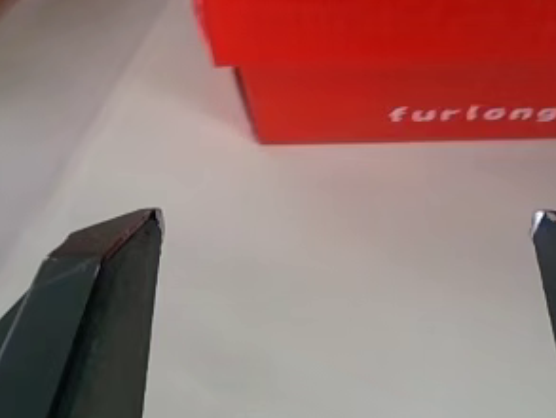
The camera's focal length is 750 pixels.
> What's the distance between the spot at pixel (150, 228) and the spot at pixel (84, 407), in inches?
1.6 in
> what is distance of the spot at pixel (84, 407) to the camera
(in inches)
2.7 in
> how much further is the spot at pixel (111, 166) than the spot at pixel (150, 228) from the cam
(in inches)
6.8 in
